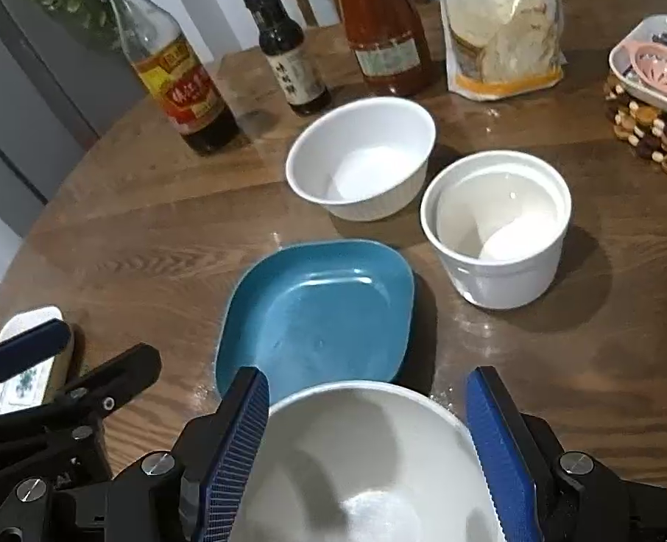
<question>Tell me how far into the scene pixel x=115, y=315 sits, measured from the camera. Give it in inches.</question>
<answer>15.6 in</answer>
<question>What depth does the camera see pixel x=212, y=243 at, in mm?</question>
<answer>401 mm</answer>
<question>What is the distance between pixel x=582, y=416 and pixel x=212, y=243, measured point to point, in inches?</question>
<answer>12.9 in</answer>
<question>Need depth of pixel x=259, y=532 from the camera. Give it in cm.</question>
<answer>21.0 cm</answer>
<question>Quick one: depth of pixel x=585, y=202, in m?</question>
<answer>0.286 m</answer>
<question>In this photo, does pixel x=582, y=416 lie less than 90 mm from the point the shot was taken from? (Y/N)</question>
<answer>N</answer>
